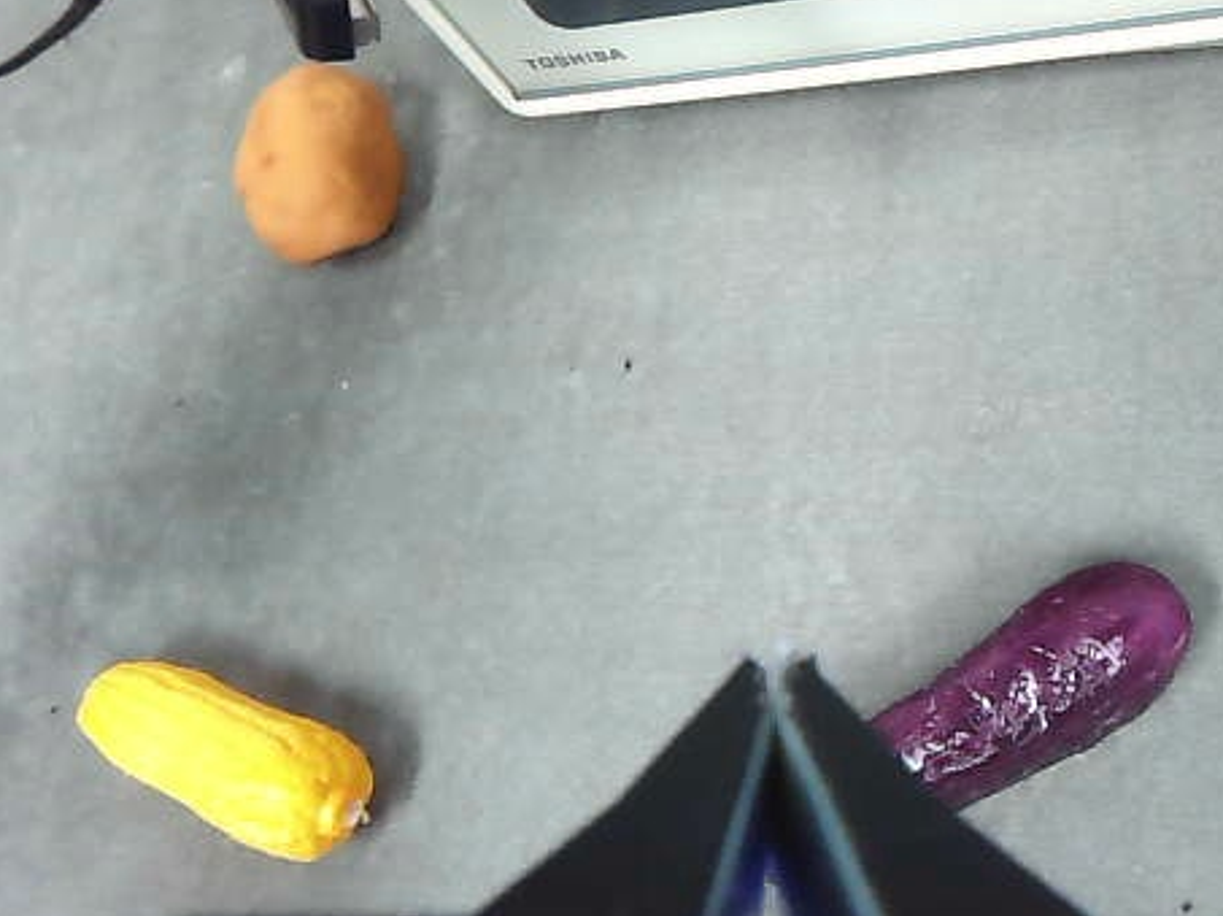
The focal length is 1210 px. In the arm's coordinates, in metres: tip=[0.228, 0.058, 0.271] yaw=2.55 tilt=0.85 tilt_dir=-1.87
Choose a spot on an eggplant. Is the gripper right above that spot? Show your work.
Eggplant: at (1092, 649)
Where the gripper would land: (1046, 890)
Gap right in the picture: about 0.022 m
Gap up in the picture: about 0.057 m
Picture right, in the arm's axes = (cos(yaw), sin(yaw)) = (cos(2.55), sin(2.55)) = (-0.830, 0.558)
Picture up, in the arm's axes = (-sin(yaw), cos(yaw)) = (-0.558, -0.830)
Move = gap right * picture right + gap up * picture up = 0.022 * (-0.830, 0.558) + 0.057 * (-0.558, -0.830) = (-0.050, -0.035) m
New position = tip + move = (0.228, 0.058) + (-0.050, -0.035) = (0.178, 0.023) m
Distance to move = sqrt((-0.050)^2 + (-0.035)^2) = 0.061 m
Lined up (within 0.02 m)? 0.061 >= 0.02, so no
